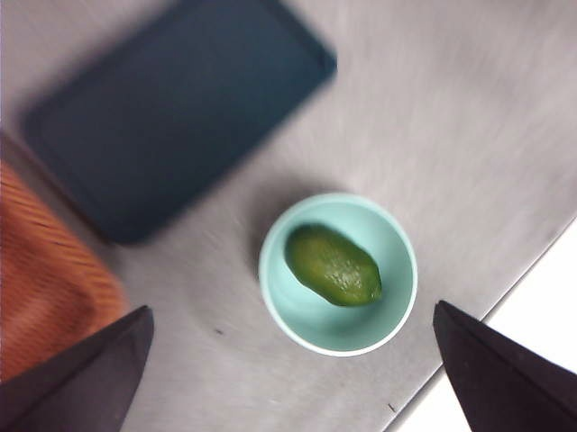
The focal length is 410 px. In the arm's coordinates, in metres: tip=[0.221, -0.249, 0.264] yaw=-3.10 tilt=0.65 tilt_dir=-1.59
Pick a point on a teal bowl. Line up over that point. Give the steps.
Teal bowl: pixel (329, 328)
Where the gripper would land: (285, 329)
Gap right in the picture: about 0.037 m
Gap up in the picture: about 0.001 m
Picture right, in the arm's axes = (cos(yaw), sin(yaw)) = (cos(-3.10), sin(-3.10)) = (-0.999, -0.042)
Picture up, in the arm's axes = (-sin(yaw), cos(yaw)) = (0.042, -0.999)
Move = gap right * picture right + gap up * picture up = 0.037 * (-0.999, -0.042) + 0.001 * (0.042, -0.999) = (-0.037, -0.003) m
Goal = tip + move = (0.221, -0.249) + (-0.037, -0.003) = (0.184, -0.252) m
Length of the move = sqrt((-0.037)^2 + (-0.003)^2) = 0.037 m
Lined up before the move (within 0.02 m)? 0.037 >= 0.02, so no
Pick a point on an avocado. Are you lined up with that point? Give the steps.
Avocado: pixel (327, 263)
Where the gripper would land: (285, 329)
Gap right in the picture: about 0.034 m
Gap up in the picture: about 0.052 m
Picture right, in the arm's axes = (cos(yaw), sin(yaw)) = (cos(-3.10), sin(-3.10)) = (-0.999, -0.042)
Picture up, in the arm's axes = (-sin(yaw), cos(yaw)) = (0.042, -0.999)
Move = gap right * picture right + gap up * picture up = 0.034 * (-0.999, -0.042) + 0.052 * (0.042, -0.999) = (-0.032, -0.053) m
Goal = tip + move = (0.221, -0.249) + (-0.032, -0.053) = (0.189, -0.302) m
Length of the move = sqrt((-0.032)^2 + (-0.053)^2) = 0.062 m
Lined up (within 0.02 m)? 0.062 >= 0.02, so no
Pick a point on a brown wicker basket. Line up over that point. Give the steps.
Brown wicker basket: pixel (60, 296)
Where the gripper would land: (285, 329)
Gap right in the picture: about -0.184 m
Gap up in the picture: about 0.030 m
Picture right, in the arm's axes = (cos(yaw), sin(yaw)) = (cos(-3.10), sin(-3.10)) = (-0.999, -0.042)
Picture up, in the arm's axes = (-sin(yaw), cos(yaw)) = (0.042, -0.999)
Move = gap right * picture right + gap up * picture up = -0.184 * (-0.999, -0.042) + 0.030 * (0.042, -0.999) = (0.185, -0.022) m
Goal = tip + move = (0.221, -0.249) + (0.185, -0.022) = (0.406, -0.271) m
Length of the move = sqrt(0.185^2 + (-0.022)^2) = 0.186 m
Lined up before the move (within 0.02 m)? 0.186 >= 0.02, so no
